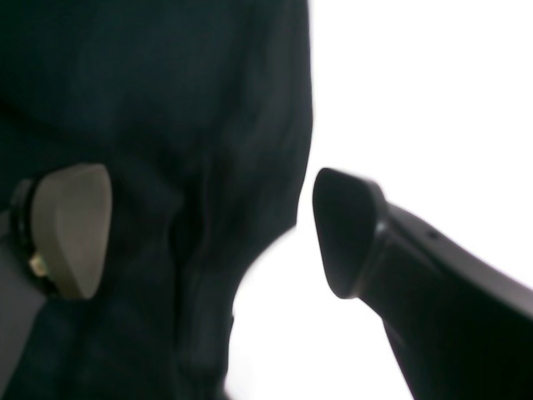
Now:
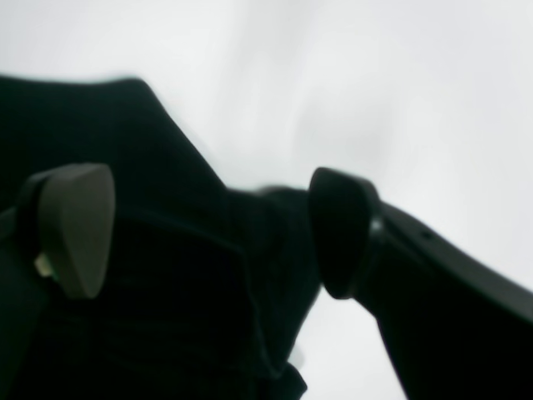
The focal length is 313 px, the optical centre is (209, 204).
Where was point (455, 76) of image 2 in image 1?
[475, 190]
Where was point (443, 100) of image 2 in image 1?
[460, 214]
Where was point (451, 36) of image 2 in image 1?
[475, 148]
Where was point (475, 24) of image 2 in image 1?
[502, 138]
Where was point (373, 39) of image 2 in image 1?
[392, 141]
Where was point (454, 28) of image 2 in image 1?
[479, 139]
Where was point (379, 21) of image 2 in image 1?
[400, 124]
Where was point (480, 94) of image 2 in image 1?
[500, 213]
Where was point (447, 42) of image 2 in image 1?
[470, 154]
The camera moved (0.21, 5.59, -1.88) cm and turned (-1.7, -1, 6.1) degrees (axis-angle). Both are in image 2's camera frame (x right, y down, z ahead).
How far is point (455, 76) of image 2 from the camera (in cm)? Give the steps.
In image 1: (475, 190)
Lens distortion: small
With the camera's turn undone = (475, 190) rotated by (1.7, 1, -6.1) degrees = (482, 151)
Disparity in y = 151 - 76 = 75 px
Pixels from centre = 151 - 204 = -53 px
Depth = (focal length * move down - pixels from centre * move ahead) / disparity = (313 * 5.59 - (-53) * (-1.88)) / 75 = (1749.67 - 99.64) / 75 = 1650.03 / 75 = 22.0 cm
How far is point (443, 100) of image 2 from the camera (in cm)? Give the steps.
In image 1: (460, 214)
Lens distortion: small
With the camera's turn undone = (460, 214) rotated by (1.7, 1, -6.1) degrees = (468, 177)
Disparity in y = 177 - 100 = 77 px
Pixels from centre = 177 - 204 = -27 px
Depth = (focal length * move down - pixels from centre * move ahead) / disparity = (313 * 5.59 - (-27) * (-1.88)) / 77 = (1749.67 - 50.76) / 77 = 1698.91 / 77 = 22.1 cm
